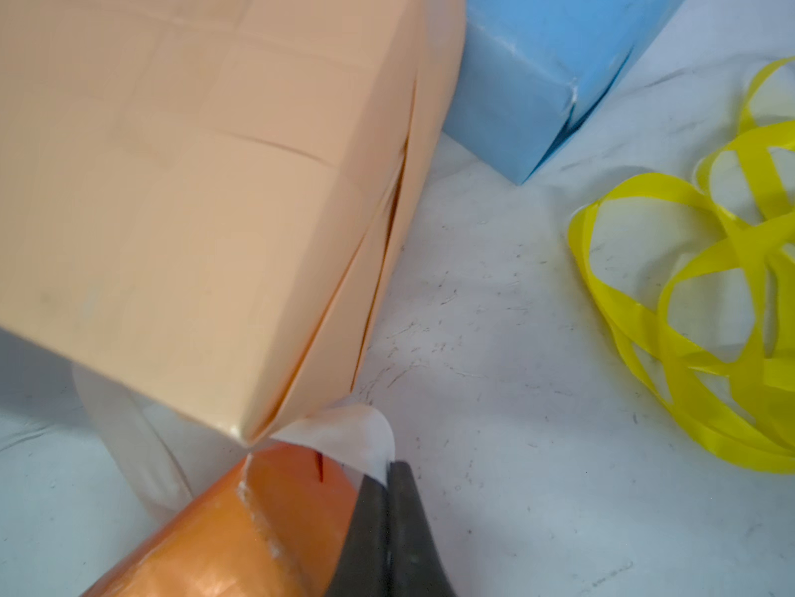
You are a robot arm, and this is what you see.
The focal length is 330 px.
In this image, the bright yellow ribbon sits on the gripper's right.
